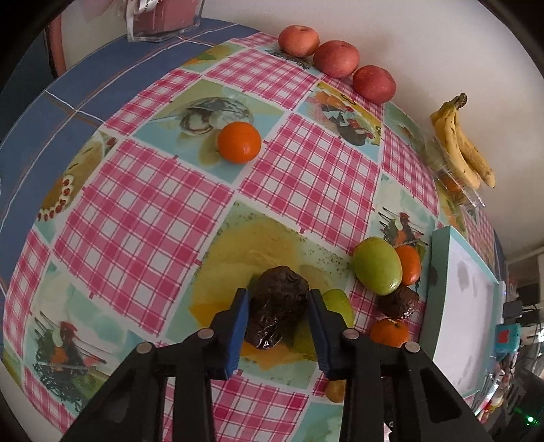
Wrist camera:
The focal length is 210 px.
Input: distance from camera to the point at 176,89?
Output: 16.6 centimetres
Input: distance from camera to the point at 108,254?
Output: 11.3 centimetres
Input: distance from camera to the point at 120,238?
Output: 11.9 centimetres
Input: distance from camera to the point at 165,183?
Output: 14.0 centimetres
